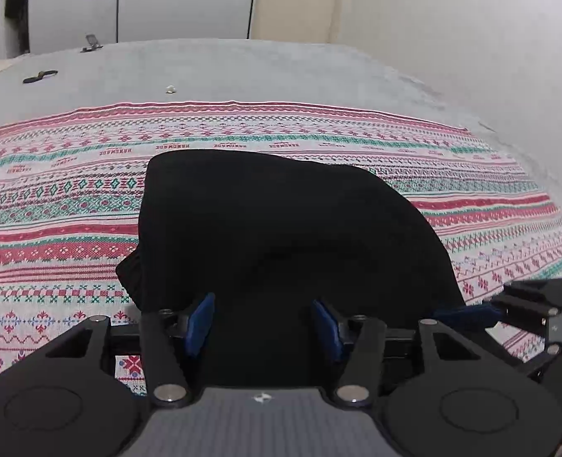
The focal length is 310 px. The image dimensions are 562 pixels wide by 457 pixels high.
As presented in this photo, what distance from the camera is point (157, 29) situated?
1511 millimetres

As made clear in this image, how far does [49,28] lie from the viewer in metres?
1.207

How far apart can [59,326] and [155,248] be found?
100 mm

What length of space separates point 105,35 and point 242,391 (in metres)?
2.087

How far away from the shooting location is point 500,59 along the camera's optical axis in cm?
109.2

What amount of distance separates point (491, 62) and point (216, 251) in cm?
170.8

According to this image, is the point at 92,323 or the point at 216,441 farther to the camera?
the point at 92,323

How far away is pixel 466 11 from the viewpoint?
1.169m

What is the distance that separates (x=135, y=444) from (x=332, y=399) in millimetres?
42

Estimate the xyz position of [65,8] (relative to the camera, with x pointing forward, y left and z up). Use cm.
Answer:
(118.2, 128.1, 134.1)

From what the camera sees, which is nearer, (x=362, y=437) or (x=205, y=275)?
(x=362, y=437)

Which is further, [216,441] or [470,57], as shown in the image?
[470,57]

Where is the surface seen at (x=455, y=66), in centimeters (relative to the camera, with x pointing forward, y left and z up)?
(135.0, -96.5, 89.0)

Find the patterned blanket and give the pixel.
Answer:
[43,213]

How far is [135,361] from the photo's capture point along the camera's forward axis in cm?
15.5

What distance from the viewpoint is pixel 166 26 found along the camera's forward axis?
1521 millimetres

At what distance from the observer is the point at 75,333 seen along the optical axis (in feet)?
0.263

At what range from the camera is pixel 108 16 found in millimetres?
1335
